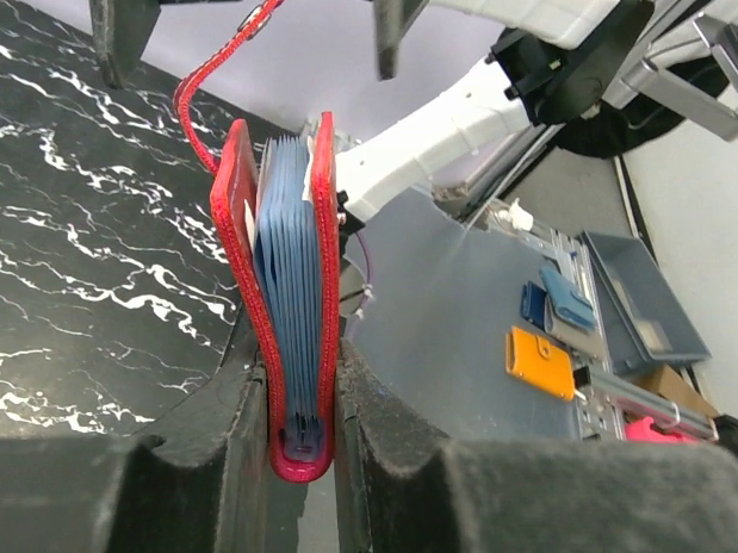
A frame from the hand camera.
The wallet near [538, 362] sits 729 millimetres from the camera.
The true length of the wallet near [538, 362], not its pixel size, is 109 millimetres.
